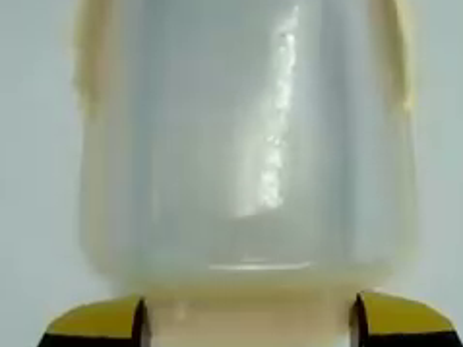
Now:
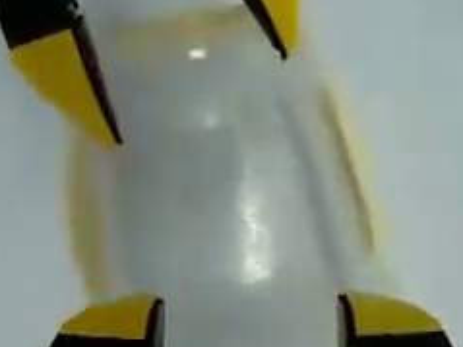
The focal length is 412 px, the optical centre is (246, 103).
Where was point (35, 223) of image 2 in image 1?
[54, 79]
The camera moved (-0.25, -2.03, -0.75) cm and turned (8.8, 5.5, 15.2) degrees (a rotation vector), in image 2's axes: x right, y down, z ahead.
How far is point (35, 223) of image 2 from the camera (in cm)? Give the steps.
In image 1: (54, 79)
Lens distortion: too large to triangulate
Estimated depth ≈ 21.3 cm
